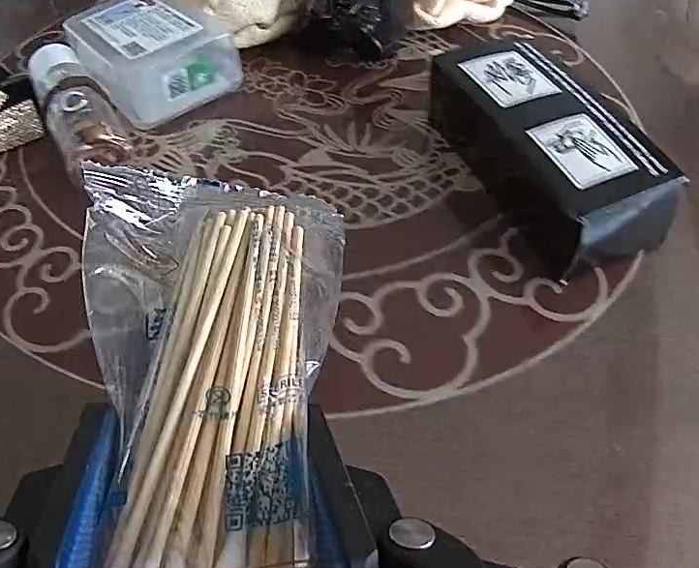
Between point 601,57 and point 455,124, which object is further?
point 601,57

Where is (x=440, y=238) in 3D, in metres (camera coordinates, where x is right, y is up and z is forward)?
(0.034, 0.016, 0.217)

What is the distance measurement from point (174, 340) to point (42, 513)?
44 millimetres

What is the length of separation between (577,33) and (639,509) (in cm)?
27.4

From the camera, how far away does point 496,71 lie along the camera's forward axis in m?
0.23

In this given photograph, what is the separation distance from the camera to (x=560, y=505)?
15.7cm

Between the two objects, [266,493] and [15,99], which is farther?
[15,99]

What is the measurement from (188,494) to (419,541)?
41 millimetres

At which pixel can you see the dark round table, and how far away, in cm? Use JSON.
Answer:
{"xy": [673, 380], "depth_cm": 18.2}

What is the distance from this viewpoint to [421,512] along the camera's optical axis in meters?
0.16

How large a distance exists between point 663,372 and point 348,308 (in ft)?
0.37

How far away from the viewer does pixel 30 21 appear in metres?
0.34

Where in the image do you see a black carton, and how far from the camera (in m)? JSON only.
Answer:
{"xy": [557, 148], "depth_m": 0.198}

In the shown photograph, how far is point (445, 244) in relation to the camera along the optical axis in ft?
0.70

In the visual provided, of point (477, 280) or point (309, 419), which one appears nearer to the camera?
point (309, 419)

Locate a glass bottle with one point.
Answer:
(82, 109)

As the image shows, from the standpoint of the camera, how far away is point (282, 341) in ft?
0.38

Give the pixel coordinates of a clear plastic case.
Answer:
(160, 61)

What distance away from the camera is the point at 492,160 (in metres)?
0.22

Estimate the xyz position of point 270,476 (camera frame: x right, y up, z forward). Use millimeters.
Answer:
(-13, -34, 100)

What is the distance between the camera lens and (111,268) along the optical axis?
0.12 metres
